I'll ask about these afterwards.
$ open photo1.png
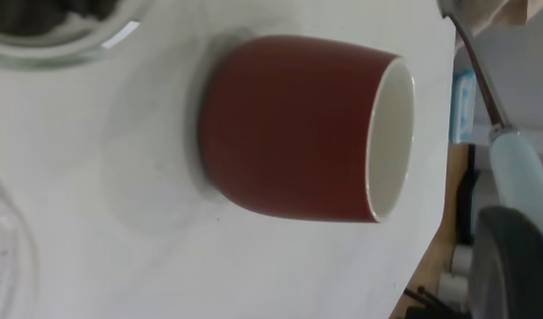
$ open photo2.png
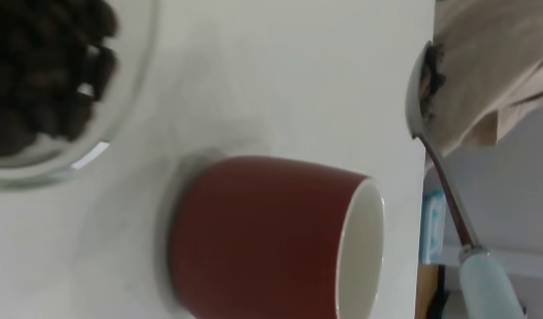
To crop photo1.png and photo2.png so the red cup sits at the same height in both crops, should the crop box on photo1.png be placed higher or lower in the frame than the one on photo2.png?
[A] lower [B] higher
B
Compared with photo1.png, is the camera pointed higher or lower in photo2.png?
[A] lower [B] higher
B
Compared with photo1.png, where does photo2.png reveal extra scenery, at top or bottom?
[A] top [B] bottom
A
